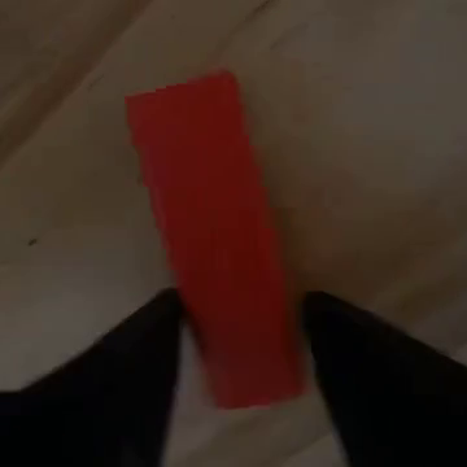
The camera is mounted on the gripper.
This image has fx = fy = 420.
Can you estimate how long the red block at pixel (214,247) is in cm? Answer in JSON. Answer: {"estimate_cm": 6.7}
Please work out how wide the red block at pixel (214,247) is. Use cm. Answer in JSON. Answer: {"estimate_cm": 2.2}
